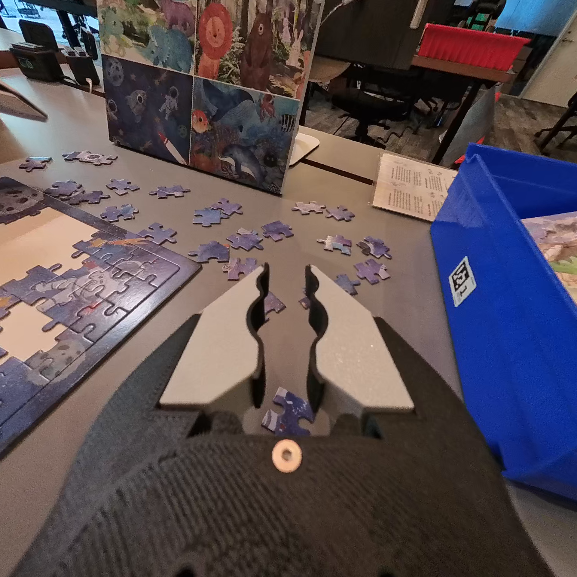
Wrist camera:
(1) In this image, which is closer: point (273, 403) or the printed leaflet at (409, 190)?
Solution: point (273, 403)
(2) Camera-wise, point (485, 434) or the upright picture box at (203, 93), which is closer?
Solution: point (485, 434)
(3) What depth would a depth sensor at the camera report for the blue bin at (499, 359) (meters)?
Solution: 0.157 m
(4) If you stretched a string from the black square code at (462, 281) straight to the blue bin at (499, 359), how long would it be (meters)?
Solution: 0.088 m
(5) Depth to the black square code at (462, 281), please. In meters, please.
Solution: 0.223 m
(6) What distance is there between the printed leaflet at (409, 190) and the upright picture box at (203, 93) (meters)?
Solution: 0.336 m
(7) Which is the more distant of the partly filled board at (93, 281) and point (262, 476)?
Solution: the partly filled board at (93, 281)
